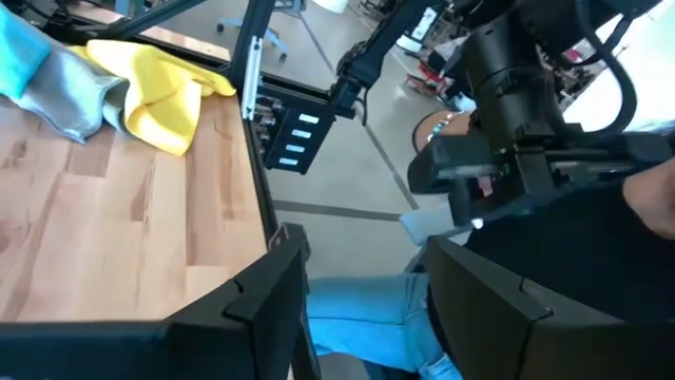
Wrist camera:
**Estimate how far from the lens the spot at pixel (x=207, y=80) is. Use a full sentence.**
Relative to the camera, the spot at pixel (x=207, y=80) sits at a depth of 60.4 centimeters.

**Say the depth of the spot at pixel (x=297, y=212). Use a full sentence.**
Relative to the camera, the spot at pixel (x=297, y=212) sits at a depth of 182.2 centimeters.

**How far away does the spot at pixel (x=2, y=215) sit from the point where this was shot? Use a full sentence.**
From the look of it, the spot at pixel (x=2, y=215) is 31.5 centimeters from the camera.

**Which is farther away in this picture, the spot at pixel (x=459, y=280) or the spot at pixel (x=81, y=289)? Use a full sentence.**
Of the pair the spot at pixel (x=459, y=280) and the spot at pixel (x=81, y=289), the one farther out is the spot at pixel (x=81, y=289).

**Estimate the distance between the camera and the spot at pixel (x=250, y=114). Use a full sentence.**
From the look of it, the spot at pixel (x=250, y=114) is 63.2 centimeters from the camera.

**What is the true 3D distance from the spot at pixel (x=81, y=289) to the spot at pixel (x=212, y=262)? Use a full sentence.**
Taking depth into account, the spot at pixel (x=81, y=289) and the spot at pixel (x=212, y=262) are 11.8 centimeters apart.

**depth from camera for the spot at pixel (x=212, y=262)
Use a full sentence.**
The spot at pixel (x=212, y=262) appears at a camera distance of 37.9 centimeters.

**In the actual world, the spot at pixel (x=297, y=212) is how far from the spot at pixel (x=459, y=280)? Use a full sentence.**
The direct distance between the spot at pixel (x=297, y=212) and the spot at pixel (x=459, y=280) works out to 175.9 centimeters.

